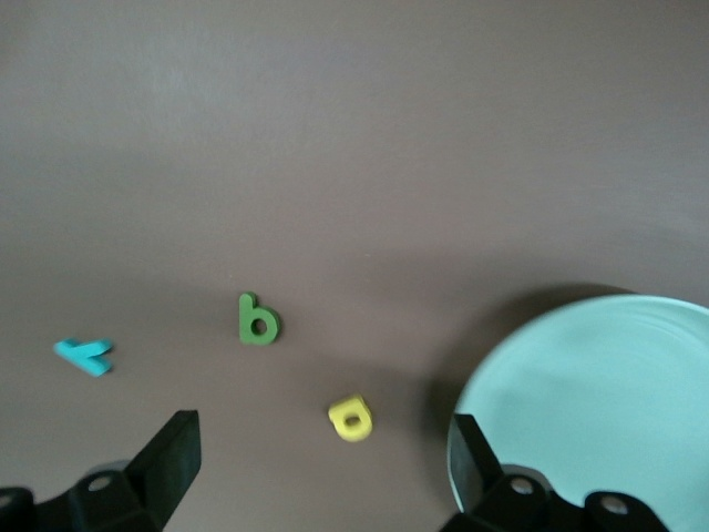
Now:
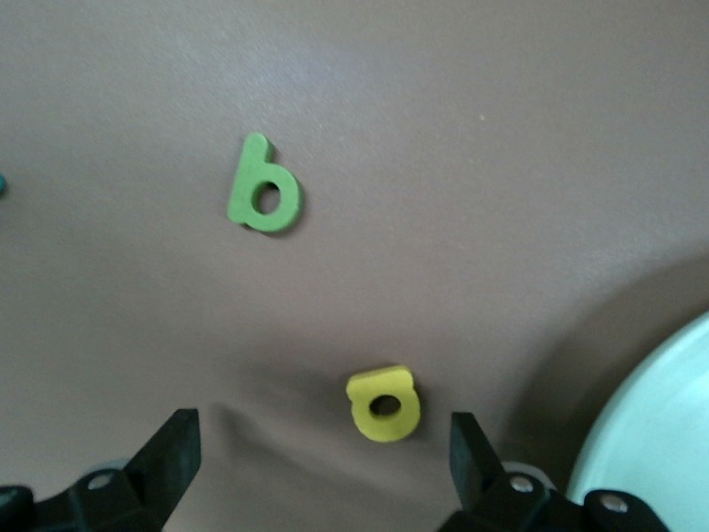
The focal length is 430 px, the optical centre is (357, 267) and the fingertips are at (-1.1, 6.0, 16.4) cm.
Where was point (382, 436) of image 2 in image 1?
[353, 438]
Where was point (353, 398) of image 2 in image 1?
[333, 420]
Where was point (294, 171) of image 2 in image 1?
[270, 306]
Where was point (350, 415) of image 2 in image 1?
[334, 429]
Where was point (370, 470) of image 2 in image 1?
[352, 456]
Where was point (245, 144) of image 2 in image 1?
[240, 300]
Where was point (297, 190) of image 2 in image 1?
[275, 320]
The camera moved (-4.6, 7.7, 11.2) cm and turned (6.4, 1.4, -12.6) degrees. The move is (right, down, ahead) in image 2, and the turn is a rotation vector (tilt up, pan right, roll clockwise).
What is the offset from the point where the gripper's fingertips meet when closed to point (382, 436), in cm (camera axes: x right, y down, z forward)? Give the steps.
In image 1: (353, 438)
Lens distortion: small
With the camera's turn undone = (353, 438) rotated by (-6.4, -1.4, 12.6) degrees = (297, 490)
Shift in x = 297 − 382 = -85 px
Pixels from centre = 297 − 357 = -60 px
Depth = (focal length × move right − pixels from centre × move ahead) ÷ shift = (430 × (-4.6) − (-60) × 11.2) ÷ (-85) = (-1978 − (-672)) ÷ (-85) = -1306 ÷ (-85) = 15.4 cm
Right of the camera = (x − centre x) × depth ÷ focal length = (382 − 357) × 15.4 ÷ 430 = 0.9 cm
Down from the camera = (y − centre y) × depth ÷ focal length = (436 − 267) × 15.4 ÷ 430 = 6.1 cm
From the fingertips = (right, down, depth) − fingertips = (0.9, 6.1, 15.4) − (-1.1, 6.0, 16.4) = (2.0, 0.1, -1.0) cm
Between the fingers? yes
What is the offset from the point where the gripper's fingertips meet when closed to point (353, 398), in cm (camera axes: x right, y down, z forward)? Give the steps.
In image 1: (333, 420)
Lens distortion: small
With the camera's turn undone = (333, 420) rotated by (-6.4, -1.4, 12.6) degrees = (281, 466)
Shift in x = 281 − 353 = -72 px
Pixels from centre = 281 − 357 = -76 px
Depth = (focal length × move right − pixels from centre × move ahead) ÷ shift = (430 × (-4.6) − (-76) × 11.2) ÷ (-72) = (-1978 − (-851.2)) ÷ (-72) = -1126.8 ÷ (-72) = 15.6 cm
Right of the camera = (x − centre x) × depth ÷ focal length = (353 − 357) × 15.6 ÷ 430 = -0.1 cm
Down from the camera = (y − centre y) × depth ÷ focal length = (398 − 267) × 15.6 ÷ 430 = 4.8 cm
From the fingertips = (right, down, depth) − fingertips = (-0.1, 4.8, 15.6) − (-1.1, 6.0, 16.4) = (1.0, -1.2, -0.8) cm
Between the fingers? maybe
